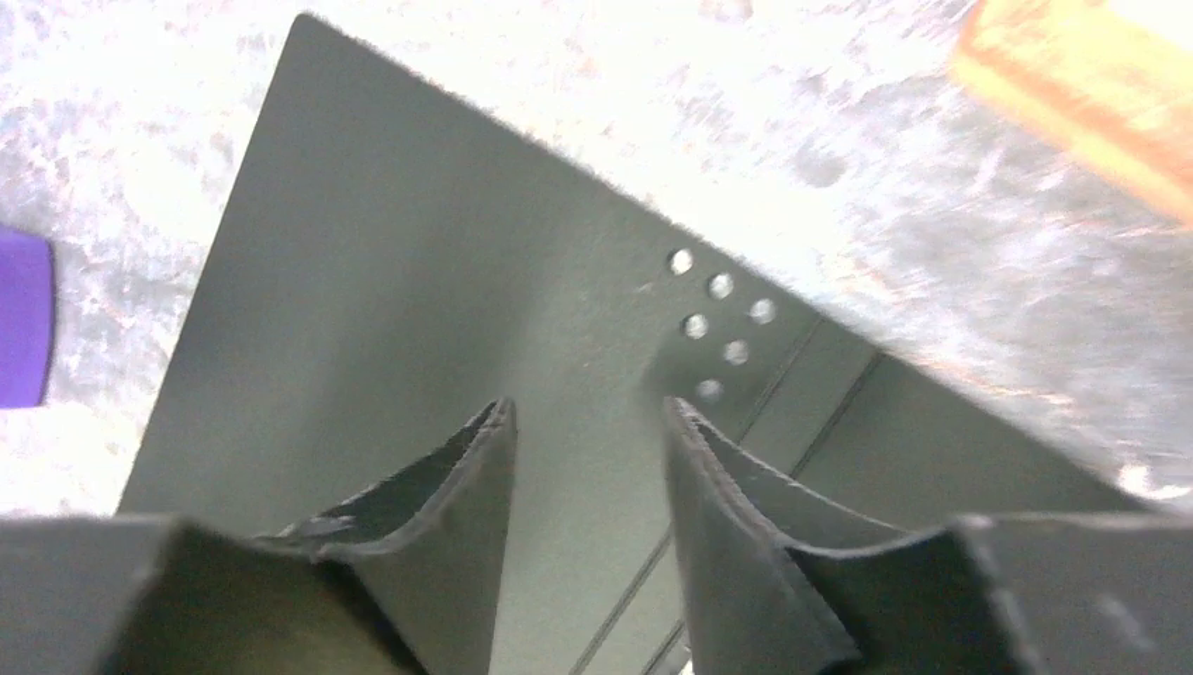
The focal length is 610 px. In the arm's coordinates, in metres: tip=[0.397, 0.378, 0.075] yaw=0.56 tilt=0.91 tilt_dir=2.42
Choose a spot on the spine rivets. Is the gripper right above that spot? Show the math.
Spine rivets: pixel (695, 326)
Spot straight below the gripper: (647, 387)
Offset right in the image ≈ 0.016 m
Offset up in the image ≈ 0.020 m
Image right, in the arm's axes = (cos(yaw), sin(yaw)) = (cos(0.56), sin(0.56)) = (0.847, 0.531)
Image up, in the arm's axes = (-sin(yaw), cos(yaw)) = (-0.531, 0.847)
Move = offset right × image right + offset up × image up = 0.016 × (0.847, 0.531) + 0.020 × (-0.531, 0.847) = (0.003, 0.025) m
New position = tip + move = (0.397, 0.378) + (0.003, 0.025) = (0.400, 0.403) m
Distance to move = √(0.003² + 0.025²) = 0.025 m
Lined up (within 0.02 m)? 0.025 ≥ 0.02, so no
